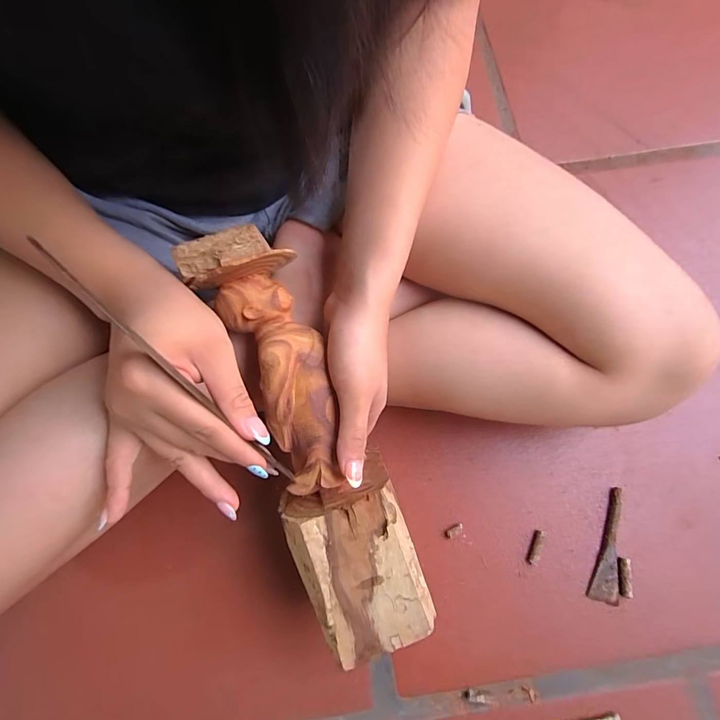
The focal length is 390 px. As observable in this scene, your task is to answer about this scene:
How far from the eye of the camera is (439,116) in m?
0.267

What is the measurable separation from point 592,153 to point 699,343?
1.091ft

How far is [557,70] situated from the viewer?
0.535 meters

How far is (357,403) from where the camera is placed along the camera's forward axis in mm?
252

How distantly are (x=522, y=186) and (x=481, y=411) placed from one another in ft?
0.572

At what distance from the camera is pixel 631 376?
0.274 metres

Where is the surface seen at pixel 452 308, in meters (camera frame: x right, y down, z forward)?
(0.074, -0.041, 0.309)

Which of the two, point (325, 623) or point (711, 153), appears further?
point (711, 153)

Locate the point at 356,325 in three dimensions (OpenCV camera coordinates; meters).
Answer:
(-0.003, -0.022, 0.252)

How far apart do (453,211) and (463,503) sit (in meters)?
0.262

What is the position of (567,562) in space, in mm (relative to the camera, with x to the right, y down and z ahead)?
(191, 187, 357)

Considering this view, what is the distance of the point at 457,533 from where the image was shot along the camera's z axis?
358 mm

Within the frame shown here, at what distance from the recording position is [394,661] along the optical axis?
339mm

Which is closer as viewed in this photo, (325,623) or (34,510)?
(34,510)

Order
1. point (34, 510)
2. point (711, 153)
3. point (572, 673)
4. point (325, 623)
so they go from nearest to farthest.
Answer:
point (34, 510), point (325, 623), point (572, 673), point (711, 153)

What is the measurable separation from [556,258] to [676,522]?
29.2 centimetres

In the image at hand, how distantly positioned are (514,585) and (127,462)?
1.098ft

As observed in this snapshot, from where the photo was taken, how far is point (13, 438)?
0.228m

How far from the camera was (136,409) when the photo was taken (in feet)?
0.683

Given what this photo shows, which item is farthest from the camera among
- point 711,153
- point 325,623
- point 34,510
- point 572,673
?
point 711,153

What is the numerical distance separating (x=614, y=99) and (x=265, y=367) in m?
0.584

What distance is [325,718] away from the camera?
0.329 meters
